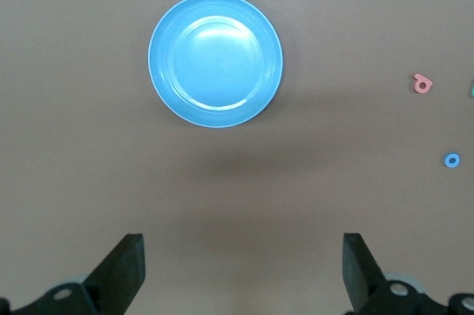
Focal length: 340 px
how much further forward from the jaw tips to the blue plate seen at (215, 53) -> 36.2 cm
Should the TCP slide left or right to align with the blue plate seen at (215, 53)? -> left
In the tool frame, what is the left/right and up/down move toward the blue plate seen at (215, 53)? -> 6.7 cm left / 12.2 cm up
